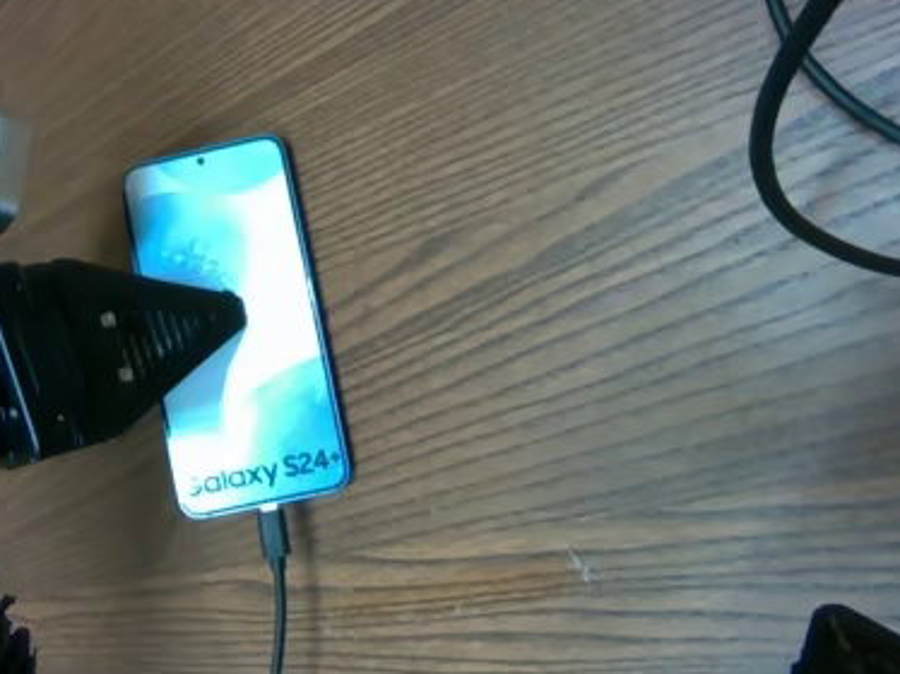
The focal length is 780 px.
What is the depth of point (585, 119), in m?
0.282
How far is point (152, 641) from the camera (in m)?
0.413
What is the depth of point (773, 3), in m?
0.246
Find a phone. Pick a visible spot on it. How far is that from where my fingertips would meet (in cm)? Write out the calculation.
Where the fingertips would meet: pixel (421, 642), depth ≈ 9.5 cm
Phone: pixel (215, 213), depth ≈ 36.1 cm
Forward = object depth − fingertip depth = 36.1 − 9.5 = 26.6 cm
Right of the fingertips ≈ -9.6 cm
Down from the fingertips ≈ -10.1 cm
Distance = √(forward² + right² + down²) = √(26.6² + (-9.6)² + (-10.1)²) = 30.0 cm
